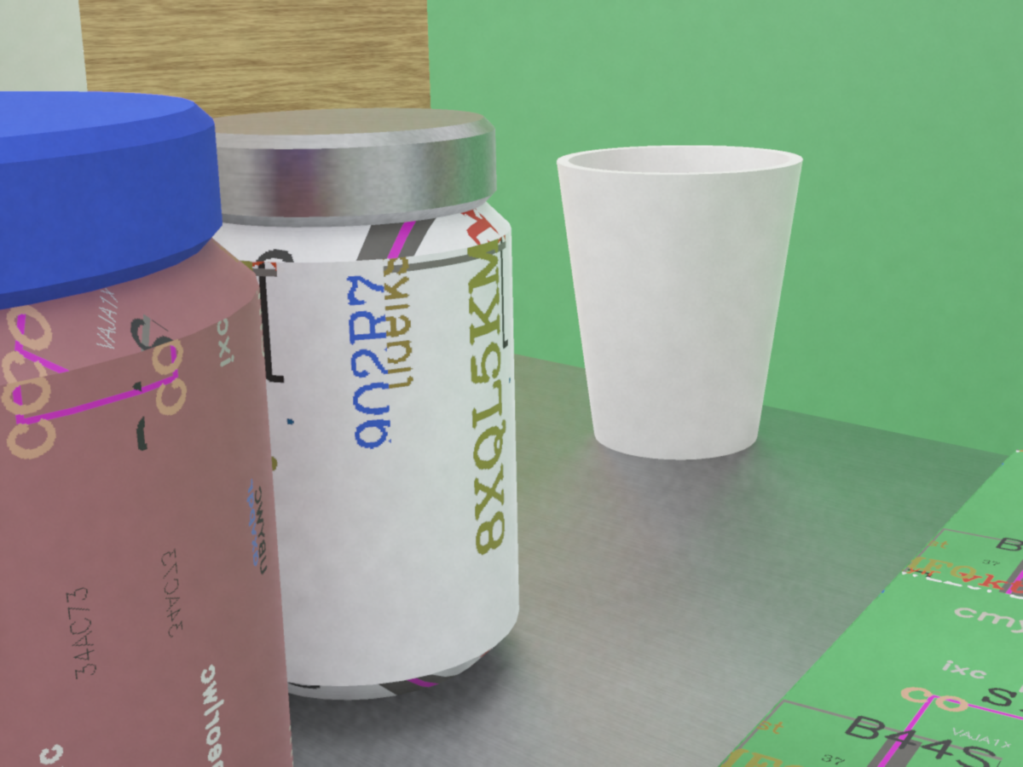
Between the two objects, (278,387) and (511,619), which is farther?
(511,619)

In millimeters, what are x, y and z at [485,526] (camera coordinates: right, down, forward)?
(-5, 26, 252)

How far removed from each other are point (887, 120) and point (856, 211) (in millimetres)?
53

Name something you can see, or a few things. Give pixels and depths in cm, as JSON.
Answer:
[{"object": "jar", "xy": [382, 386], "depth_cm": 23.3}]

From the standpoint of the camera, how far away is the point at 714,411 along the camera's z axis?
1.229 feet

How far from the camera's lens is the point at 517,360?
484 mm

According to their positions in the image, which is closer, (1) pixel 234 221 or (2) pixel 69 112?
(2) pixel 69 112

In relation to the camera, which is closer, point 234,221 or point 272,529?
point 272,529

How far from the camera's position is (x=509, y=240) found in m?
0.252

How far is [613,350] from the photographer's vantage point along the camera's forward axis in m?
0.375

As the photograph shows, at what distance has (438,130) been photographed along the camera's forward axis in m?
0.232

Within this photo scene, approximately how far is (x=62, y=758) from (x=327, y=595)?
114 millimetres

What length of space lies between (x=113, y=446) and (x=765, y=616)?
0.606 ft

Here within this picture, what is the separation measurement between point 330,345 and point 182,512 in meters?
0.096

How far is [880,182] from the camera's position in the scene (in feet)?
2.497

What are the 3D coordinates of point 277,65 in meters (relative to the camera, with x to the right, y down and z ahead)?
(-0.520, -0.708, 3.099)

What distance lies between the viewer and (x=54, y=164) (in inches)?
4.78

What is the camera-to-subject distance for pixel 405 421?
23.6cm
